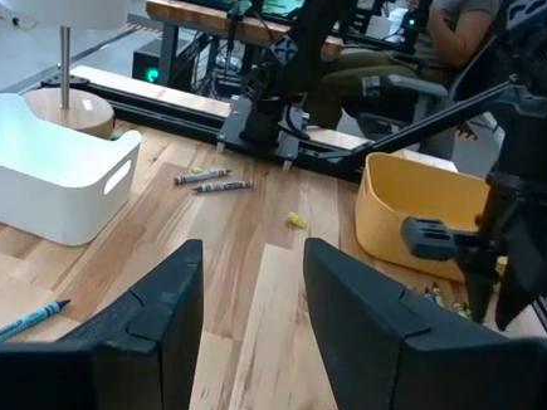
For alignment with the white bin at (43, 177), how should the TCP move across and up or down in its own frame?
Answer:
6.8 inches to the left; 2.4 inches down
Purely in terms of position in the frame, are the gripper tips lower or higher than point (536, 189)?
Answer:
lower
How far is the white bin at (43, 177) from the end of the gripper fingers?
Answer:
12.5 inches
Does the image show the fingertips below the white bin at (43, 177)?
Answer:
yes
